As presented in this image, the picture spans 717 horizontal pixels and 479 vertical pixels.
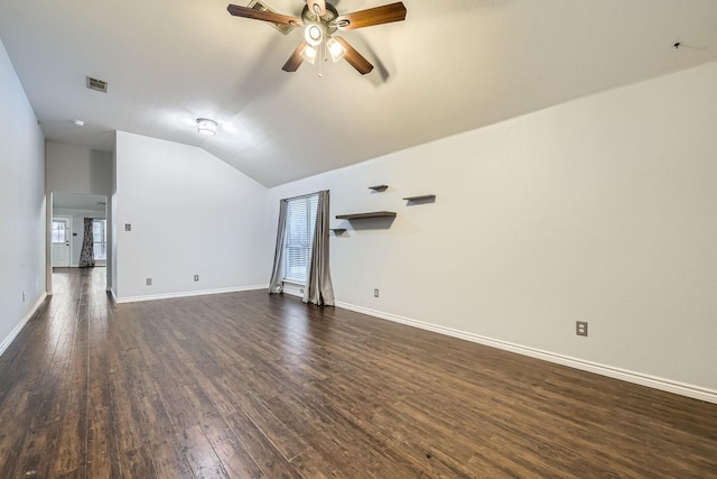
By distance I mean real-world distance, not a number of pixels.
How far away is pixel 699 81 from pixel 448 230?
2.22m

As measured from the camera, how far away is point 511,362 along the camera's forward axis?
2.73 meters

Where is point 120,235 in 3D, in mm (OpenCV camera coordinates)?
(-4053, -76, 5051)

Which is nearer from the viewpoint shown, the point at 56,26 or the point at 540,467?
the point at 540,467

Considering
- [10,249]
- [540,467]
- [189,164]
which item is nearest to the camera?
[540,467]

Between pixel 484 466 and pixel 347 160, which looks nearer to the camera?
pixel 484 466

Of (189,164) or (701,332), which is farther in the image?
(189,164)

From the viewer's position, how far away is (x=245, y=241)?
6605mm

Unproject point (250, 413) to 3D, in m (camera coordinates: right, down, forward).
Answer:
(-0.69, 1.11, 1.90)

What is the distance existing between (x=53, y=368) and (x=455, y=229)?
4037 mm

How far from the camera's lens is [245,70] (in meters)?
3.20

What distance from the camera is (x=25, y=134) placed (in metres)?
3.77

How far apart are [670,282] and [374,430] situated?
244 centimetres

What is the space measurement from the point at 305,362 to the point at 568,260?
256cm

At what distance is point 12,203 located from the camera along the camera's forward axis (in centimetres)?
328

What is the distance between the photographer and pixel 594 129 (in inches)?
101

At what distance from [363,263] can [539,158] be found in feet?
8.79

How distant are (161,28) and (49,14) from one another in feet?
2.85

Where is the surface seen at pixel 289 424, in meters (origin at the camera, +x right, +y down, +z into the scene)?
(-0.41, 1.11, 1.79)

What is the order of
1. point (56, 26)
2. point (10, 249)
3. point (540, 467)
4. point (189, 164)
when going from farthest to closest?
point (189, 164)
point (10, 249)
point (56, 26)
point (540, 467)

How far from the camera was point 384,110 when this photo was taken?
134 inches

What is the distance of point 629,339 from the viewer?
2.38 m

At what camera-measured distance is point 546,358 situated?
276 centimetres
